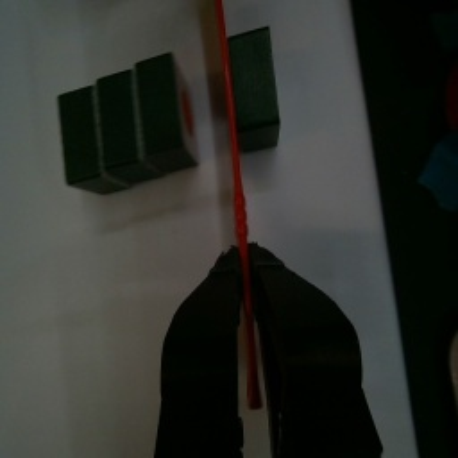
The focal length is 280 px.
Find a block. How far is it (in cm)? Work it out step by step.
Position in the image: (251, 61)
Endpoints: (235, 91), (275, 87)
Span in the image = sqrt((275 - 235)**2 + (91 - 87)**2) = 40 px
Real span ~ 1.8 cm
Distance = focal length * real span / span in the image = 280 * 1.8 / 40 = 12.6 cm
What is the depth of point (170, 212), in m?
0.170
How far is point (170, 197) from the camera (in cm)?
17.0
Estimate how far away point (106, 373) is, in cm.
17.5
